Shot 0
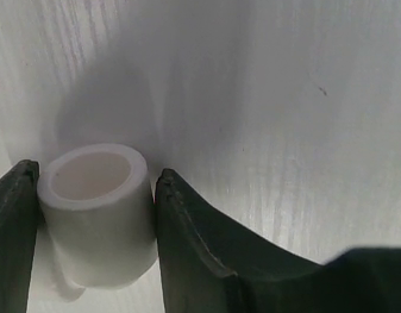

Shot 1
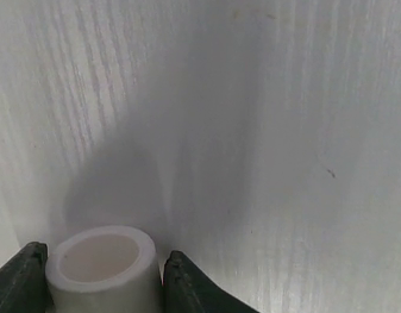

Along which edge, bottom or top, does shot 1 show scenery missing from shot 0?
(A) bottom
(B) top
(B)
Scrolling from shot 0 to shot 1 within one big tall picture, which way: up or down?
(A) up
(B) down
(A)
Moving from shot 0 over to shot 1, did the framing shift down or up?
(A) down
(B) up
(B)
